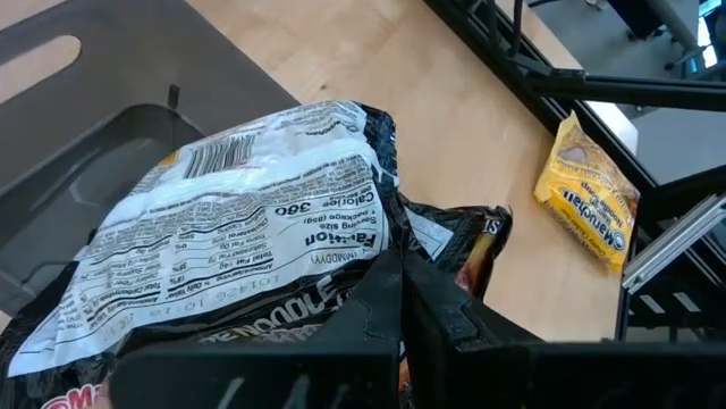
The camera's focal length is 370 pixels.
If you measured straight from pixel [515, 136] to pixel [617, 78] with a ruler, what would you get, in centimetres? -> About 11.3 centimetres.
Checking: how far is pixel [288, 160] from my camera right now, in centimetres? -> About 13.7 centimetres.
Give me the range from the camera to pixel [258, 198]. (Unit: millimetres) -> About 126 millimetres.
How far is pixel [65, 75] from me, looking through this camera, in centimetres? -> About 20.9 centimetres.
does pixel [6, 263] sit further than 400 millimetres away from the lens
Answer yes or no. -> No.
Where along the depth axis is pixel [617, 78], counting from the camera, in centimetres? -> About 37.5 centimetres.
